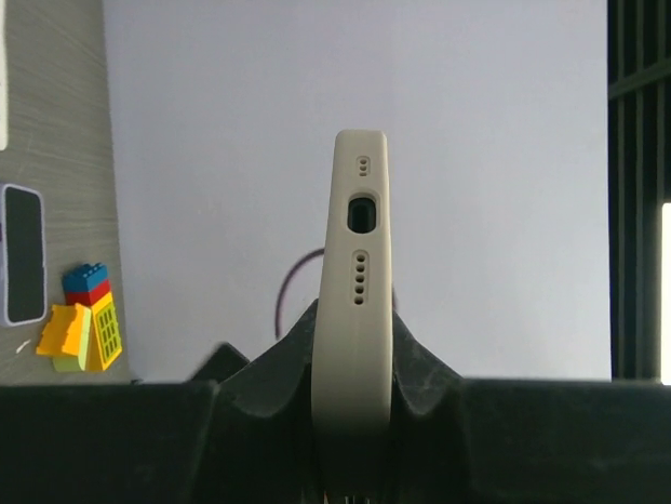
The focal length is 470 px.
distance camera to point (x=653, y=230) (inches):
93
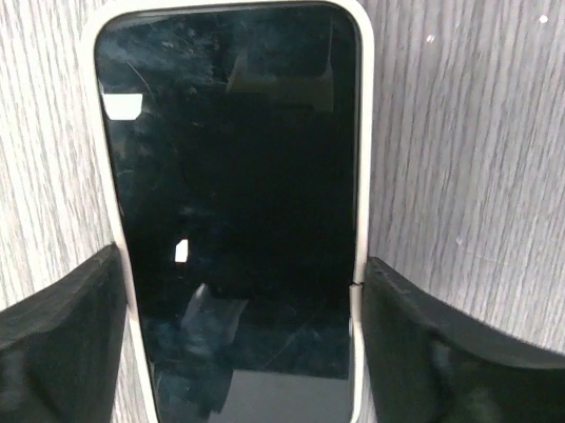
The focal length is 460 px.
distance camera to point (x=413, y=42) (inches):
5
